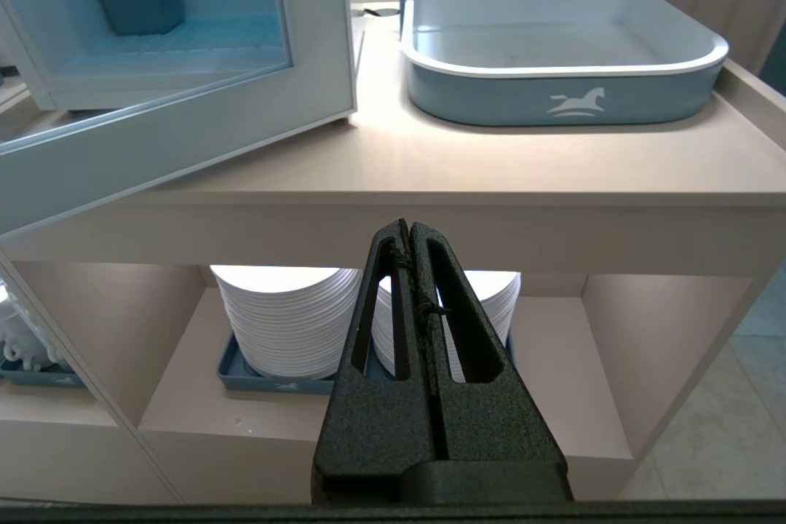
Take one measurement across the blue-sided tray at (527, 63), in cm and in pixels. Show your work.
True size ≈ 31.9 cm
Endpoints: (403, 63), (723, 63)
Apparent size = 723 - 403 = 320 px
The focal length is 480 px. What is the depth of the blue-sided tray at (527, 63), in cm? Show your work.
Depth = focal length × true size / apparent size = 480 × 31.9 / 320 = 47.9 cm
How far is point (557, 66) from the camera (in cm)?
60.9
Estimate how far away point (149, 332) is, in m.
0.839
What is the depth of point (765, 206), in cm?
40.3
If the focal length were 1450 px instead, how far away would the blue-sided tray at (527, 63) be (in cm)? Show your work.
Depth = focal length × true size / apparent size = 1450 × 31.9 / 320 = 144.5 cm
